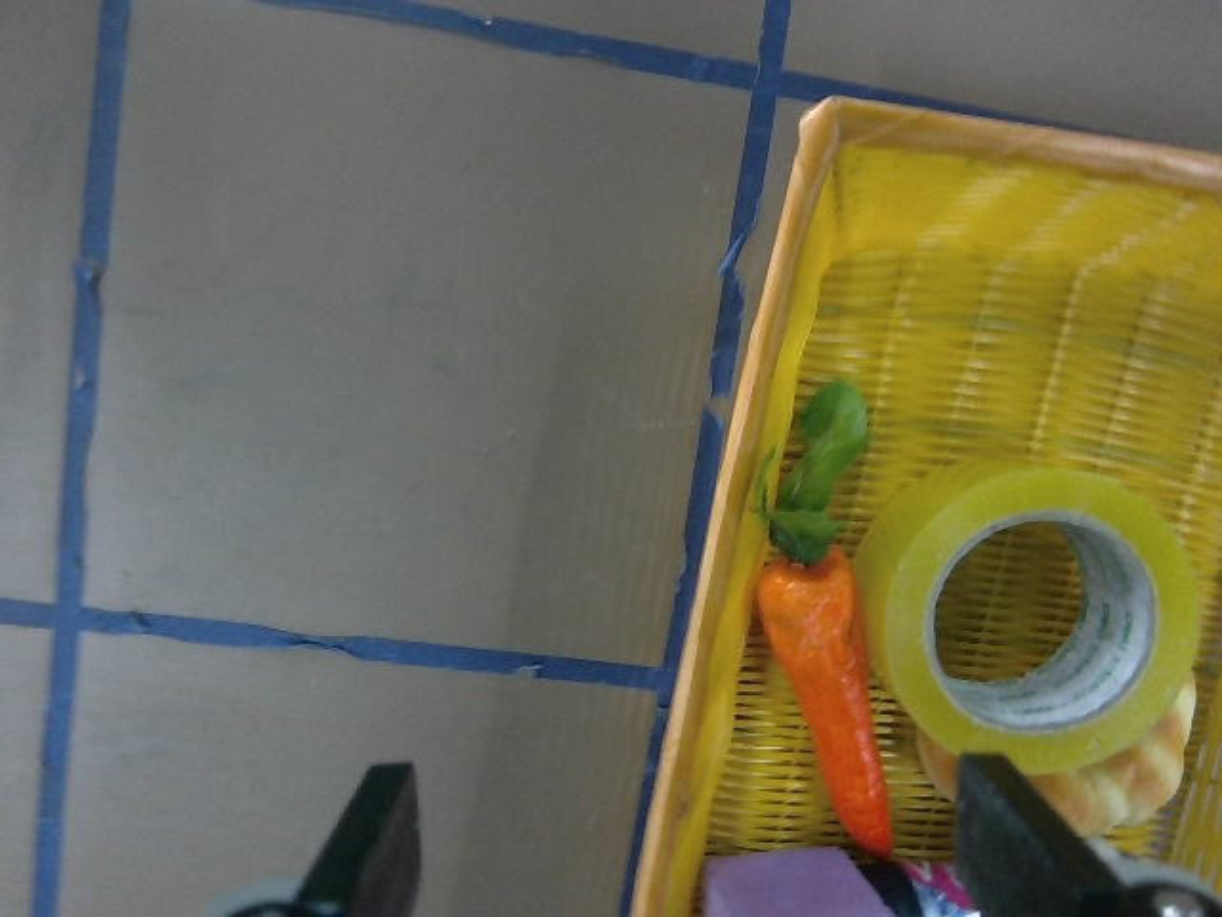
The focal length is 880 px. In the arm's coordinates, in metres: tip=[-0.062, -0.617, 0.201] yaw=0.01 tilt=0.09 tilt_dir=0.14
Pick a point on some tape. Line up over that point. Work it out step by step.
Tape: pixel (1058, 717)
Where the gripper would land: (602, 566)
Gap right in the image ≈ 0.160 m
Gap up in the image ≈ -0.050 m
Image right, in the arm's axes = (cos(yaw), sin(yaw)) = (cos(0.01), sin(0.01)) = (1.000, 0.010)
Image up, in the arm's axes = (-sin(yaw), cos(yaw)) = (-0.010, 1.000)
Move = gap right × image right + gap up × image up = 0.160 × (1.000, 0.010) + (-0.050) × (-0.010, 1.000) = (0.161, -0.048) m
Goal = tip + move = (-0.062, -0.617) + (0.161, -0.048) = (0.099, -0.665) m
Distance to move = √(0.161² + (-0.048)²) = 0.168 m
Lined up before the move (within 0.02 m)? 0.168 ≥ 0.02, so no
